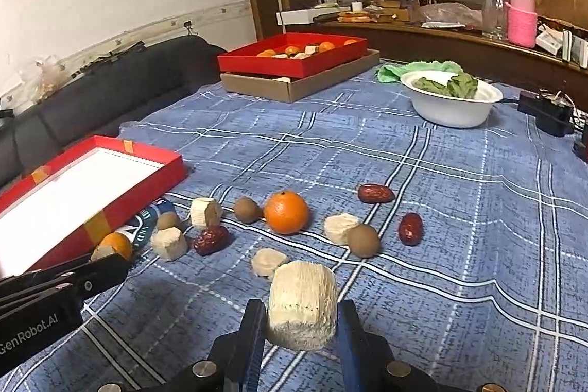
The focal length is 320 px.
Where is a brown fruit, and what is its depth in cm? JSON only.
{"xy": [410, 229], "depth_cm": 22.5}
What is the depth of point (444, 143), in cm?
34.4
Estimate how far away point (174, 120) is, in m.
0.52
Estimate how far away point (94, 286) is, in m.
0.15
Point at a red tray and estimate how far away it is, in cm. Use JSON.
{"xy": [244, 60], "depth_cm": 55.1}
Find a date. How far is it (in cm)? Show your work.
Pixel: (212, 239)
Edges: (194, 248), (228, 231)
Size in the image = √((228 − 194)² + (248 − 231)²) = 38 px
Real size ≈ 3.1 cm
Distance from the camera = focal length × real size / size in the image = 320 × 3.1 / 38 = 26.1 cm
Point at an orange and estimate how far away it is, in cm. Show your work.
Pixel: (287, 213)
Edges: (266, 222), (306, 202)
Size in the image = √((306 − 266)² + (222 − 202)²) = 45 px
Real size ≈ 3.5 cm
Distance from the camera = focal length × real size / size in the image = 320 × 3.5 / 45 = 24.9 cm
